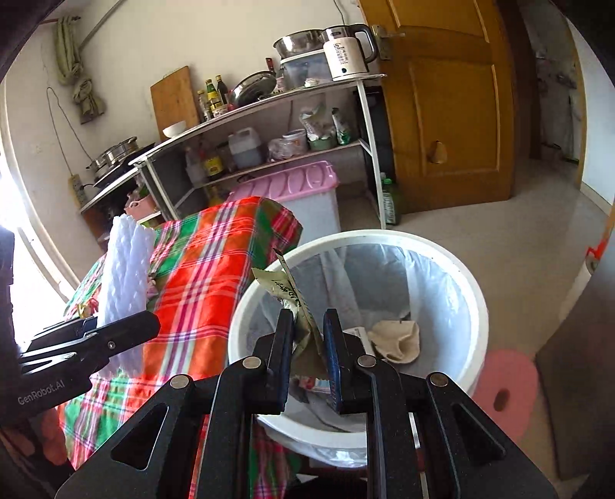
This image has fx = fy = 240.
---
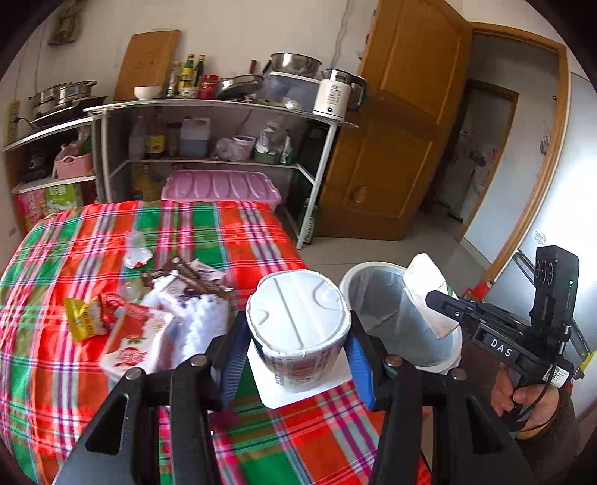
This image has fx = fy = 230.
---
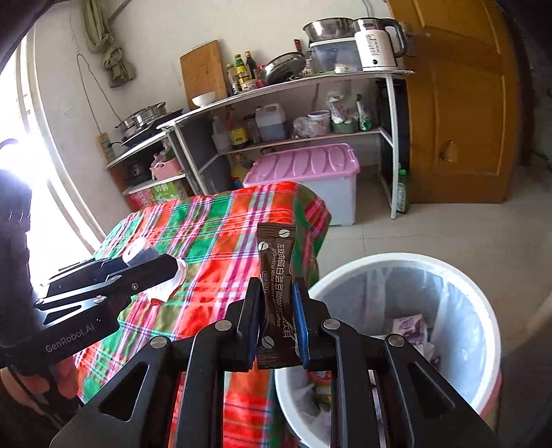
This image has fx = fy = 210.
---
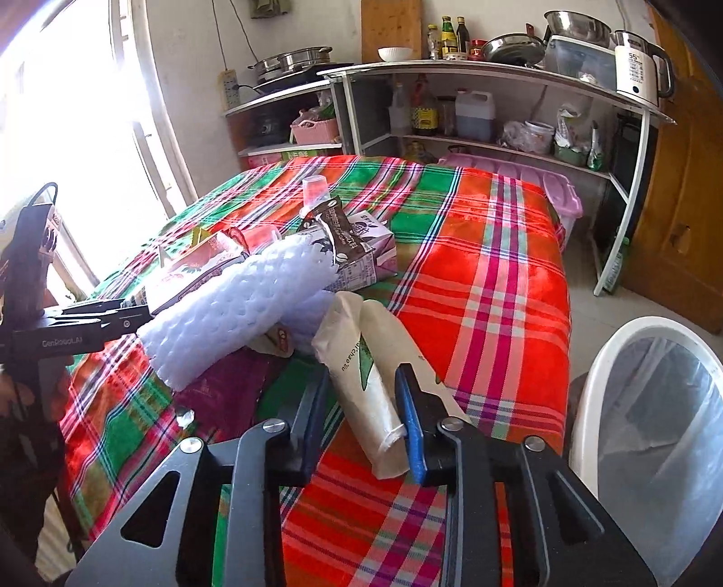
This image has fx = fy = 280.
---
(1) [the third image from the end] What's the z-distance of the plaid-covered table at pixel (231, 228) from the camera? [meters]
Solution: roughly 0.404 m
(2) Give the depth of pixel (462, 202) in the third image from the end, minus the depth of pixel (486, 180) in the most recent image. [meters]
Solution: 2.643 m
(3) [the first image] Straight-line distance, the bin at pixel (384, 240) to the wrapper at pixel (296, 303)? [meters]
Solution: roughly 0.189 m
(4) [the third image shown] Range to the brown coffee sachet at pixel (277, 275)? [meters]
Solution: roughly 0.121 m
